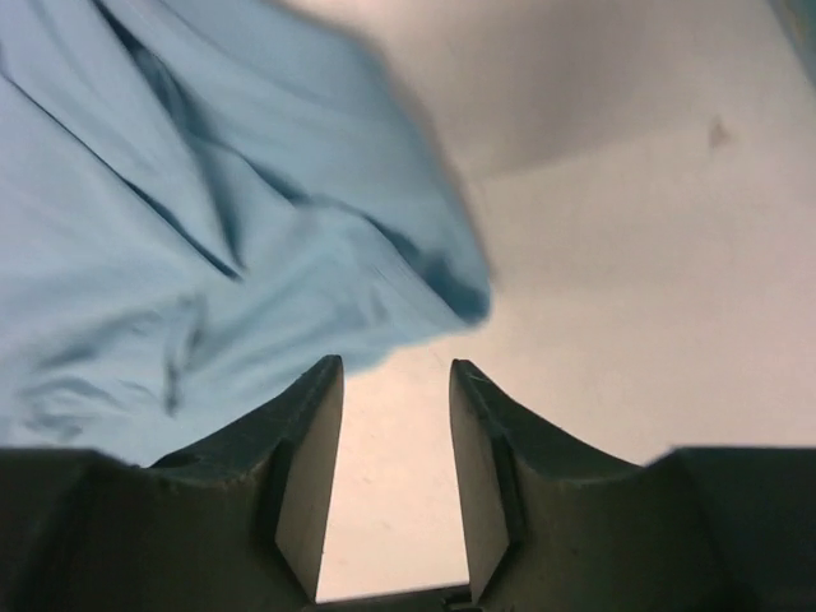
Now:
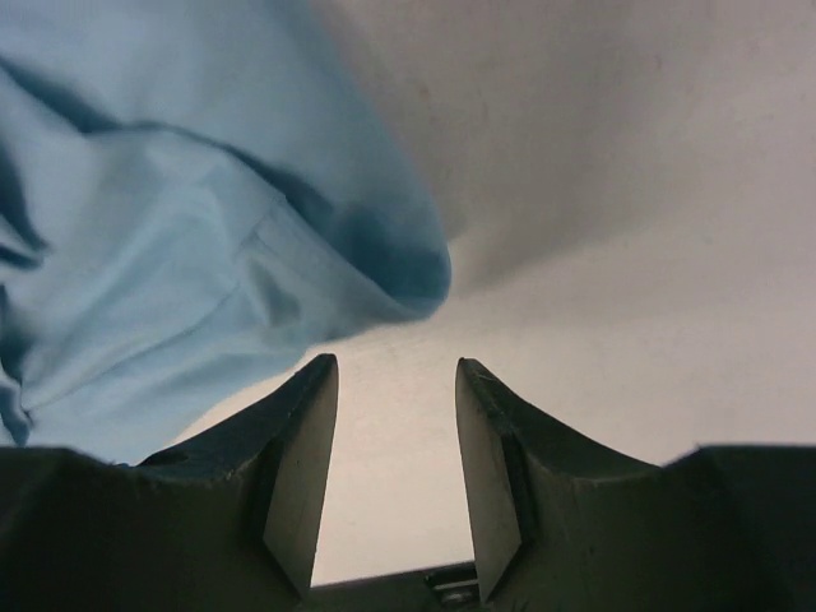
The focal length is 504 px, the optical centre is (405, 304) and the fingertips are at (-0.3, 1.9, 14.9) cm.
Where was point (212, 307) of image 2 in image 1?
[333, 317]
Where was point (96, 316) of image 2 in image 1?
[253, 319]
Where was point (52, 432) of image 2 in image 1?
[194, 407]
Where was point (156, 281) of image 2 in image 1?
[299, 296]
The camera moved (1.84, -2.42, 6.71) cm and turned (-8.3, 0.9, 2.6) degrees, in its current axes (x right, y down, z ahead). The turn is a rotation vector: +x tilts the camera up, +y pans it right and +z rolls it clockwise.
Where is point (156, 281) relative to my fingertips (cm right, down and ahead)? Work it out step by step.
Same point in image 1: (299, 296)
Lens distortion: small
Without the rotation = (299, 296) rotated by (8.3, -0.9, -2.6) degrees = (287, 227)
Parallax in x = 287 - 156 = 131 px
Pixels from centre = 287 - 405 = -118 px
Depth = (focal length · move right - pixels from centre · move ahead) / parallax = (504 · 1.84 - (-118) · 6.71) / 131 = (927.36 - (-791.78)) / 131 = 1719.14 / 131 = 13.1 cm
Right of the camera = (x - centre x) · depth / focal length = (156 - 405) · 13.1 / 504 = -6.5 cm
Down from the camera = (y - centre y) · depth / focal length = (281 - 304) · 13.1 / 504 = -0.6 cm
Offset = (right, down, depth) - fingertips = (-6.5, -0.6, 13.1) - (-0.3, 1.9, 14.9) = (-6.2, -2.5, -1.8) cm
Between the fingers? no
